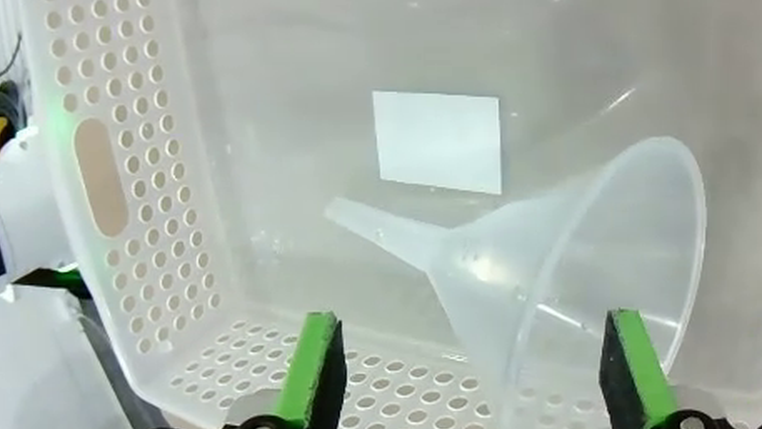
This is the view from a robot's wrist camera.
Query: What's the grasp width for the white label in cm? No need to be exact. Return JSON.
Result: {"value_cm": 4}
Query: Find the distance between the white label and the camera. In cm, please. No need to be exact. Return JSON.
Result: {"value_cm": 22}
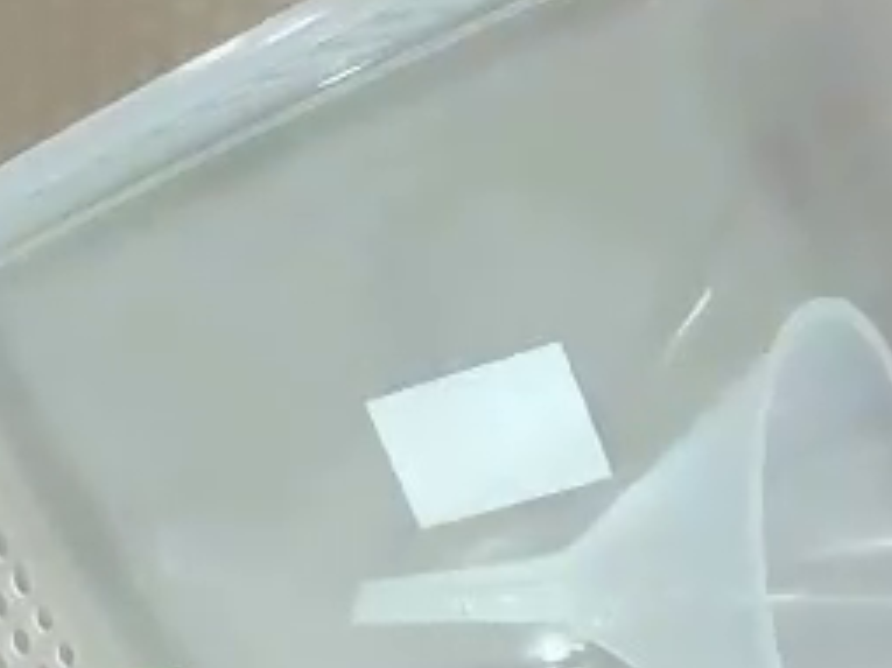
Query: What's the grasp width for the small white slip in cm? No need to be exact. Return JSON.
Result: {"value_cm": 4}
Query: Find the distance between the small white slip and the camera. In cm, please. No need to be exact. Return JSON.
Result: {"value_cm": 30}
